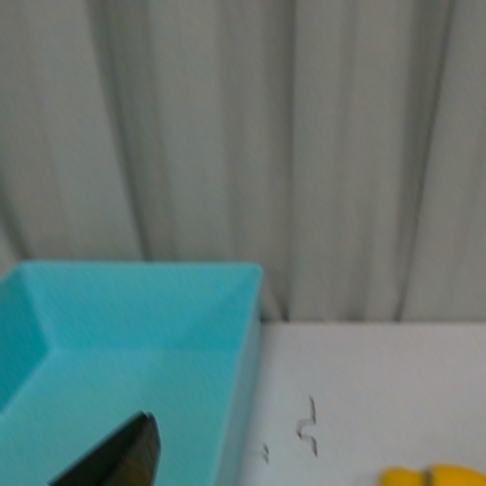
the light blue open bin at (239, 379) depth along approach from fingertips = 9 in
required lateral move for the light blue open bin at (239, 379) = left
